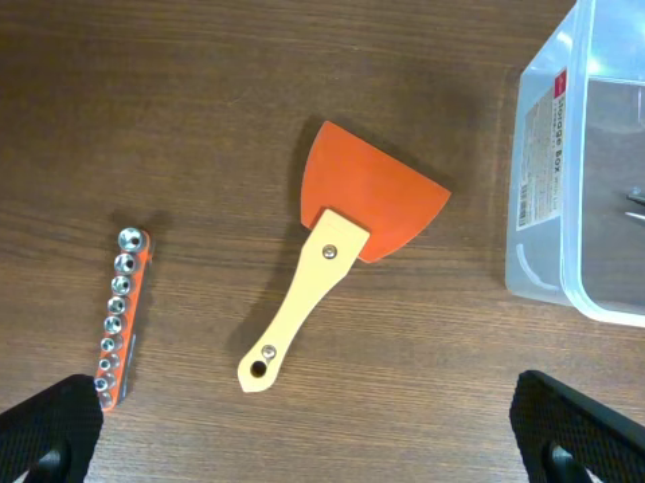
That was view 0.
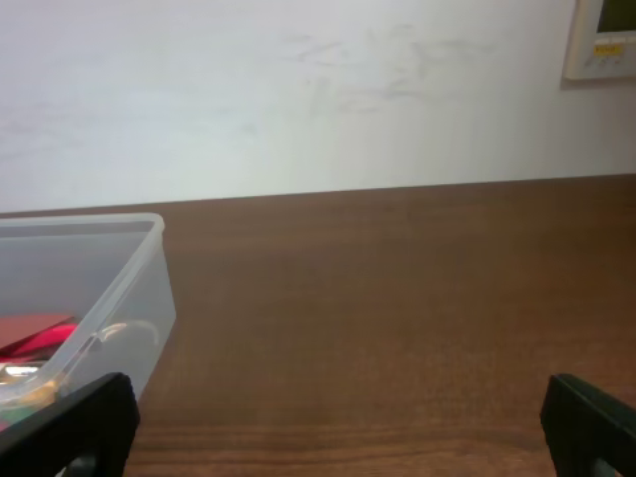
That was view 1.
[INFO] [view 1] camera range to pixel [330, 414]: 11.6 inches
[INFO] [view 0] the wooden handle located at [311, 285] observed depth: 11.1 inches
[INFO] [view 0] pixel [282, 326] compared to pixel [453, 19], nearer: pixel [282, 326]
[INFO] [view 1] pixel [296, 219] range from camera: 22.1 inches
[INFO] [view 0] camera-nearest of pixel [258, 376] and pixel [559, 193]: pixel [559, 193]
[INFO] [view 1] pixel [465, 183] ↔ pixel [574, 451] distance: 23.0 inches
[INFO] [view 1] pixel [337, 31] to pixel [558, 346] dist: 16.9 inches
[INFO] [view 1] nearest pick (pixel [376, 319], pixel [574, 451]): pixel [574, 451]
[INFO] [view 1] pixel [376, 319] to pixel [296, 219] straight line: 8.7 inches
